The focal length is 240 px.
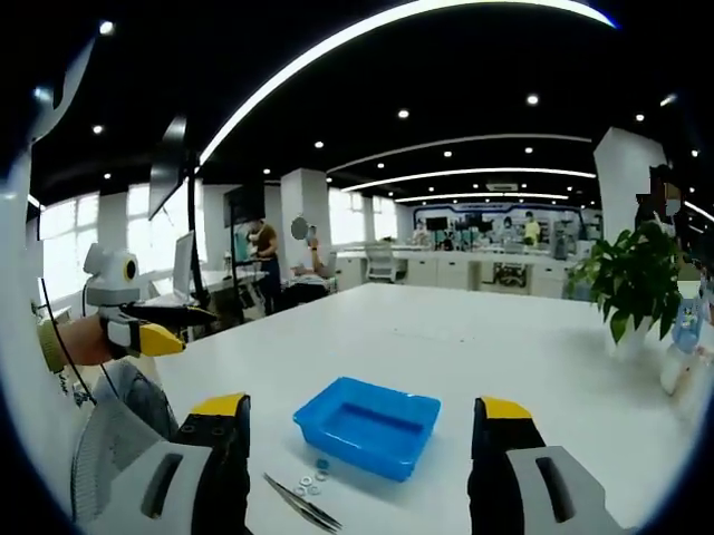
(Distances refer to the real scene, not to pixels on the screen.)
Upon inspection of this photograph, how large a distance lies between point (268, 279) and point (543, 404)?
96.35 inches

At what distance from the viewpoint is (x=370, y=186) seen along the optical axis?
209.88 inches

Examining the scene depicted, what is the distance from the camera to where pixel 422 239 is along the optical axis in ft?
17.55

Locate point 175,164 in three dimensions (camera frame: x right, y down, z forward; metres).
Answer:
(-0.566, -0.371, 0.485)

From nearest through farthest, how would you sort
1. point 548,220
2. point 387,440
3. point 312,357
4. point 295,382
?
point 387,440, point 295,382, point 312,357, point 548,220

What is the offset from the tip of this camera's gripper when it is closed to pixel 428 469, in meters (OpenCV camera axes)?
(0.081, 0.165, 0.089)

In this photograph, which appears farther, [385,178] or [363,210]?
[363,210]

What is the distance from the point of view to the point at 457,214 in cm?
541.5

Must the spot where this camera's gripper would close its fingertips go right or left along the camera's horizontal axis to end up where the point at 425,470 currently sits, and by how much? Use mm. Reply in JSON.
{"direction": "right", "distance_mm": 76}

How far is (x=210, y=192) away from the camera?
3633mm

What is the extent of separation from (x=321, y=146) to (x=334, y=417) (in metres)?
3.88

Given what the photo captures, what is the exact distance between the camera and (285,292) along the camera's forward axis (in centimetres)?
227.5

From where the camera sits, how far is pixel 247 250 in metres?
1.85

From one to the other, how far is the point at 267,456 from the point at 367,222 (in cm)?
565.0

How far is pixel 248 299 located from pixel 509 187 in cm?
573.2

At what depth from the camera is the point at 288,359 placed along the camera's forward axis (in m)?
0.53

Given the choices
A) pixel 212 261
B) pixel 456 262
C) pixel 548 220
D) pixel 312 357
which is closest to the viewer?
pixel 312 357

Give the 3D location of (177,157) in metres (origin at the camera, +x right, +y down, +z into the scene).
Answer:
(-0.557, -0.391, 0.479)

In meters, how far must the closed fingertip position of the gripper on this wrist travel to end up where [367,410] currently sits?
0.25

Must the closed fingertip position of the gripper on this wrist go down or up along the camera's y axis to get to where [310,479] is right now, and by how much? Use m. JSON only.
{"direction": "down", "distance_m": 0.175}

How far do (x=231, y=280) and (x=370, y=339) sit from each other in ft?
6.12

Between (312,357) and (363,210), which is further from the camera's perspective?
(363,210)

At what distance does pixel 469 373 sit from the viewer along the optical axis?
41.4 centimetres

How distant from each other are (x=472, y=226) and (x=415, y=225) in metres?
1.46

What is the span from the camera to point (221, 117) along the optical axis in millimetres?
1861

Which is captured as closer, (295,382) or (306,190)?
(295,382)

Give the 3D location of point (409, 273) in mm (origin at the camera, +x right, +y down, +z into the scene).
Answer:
(625, -143, 2909)
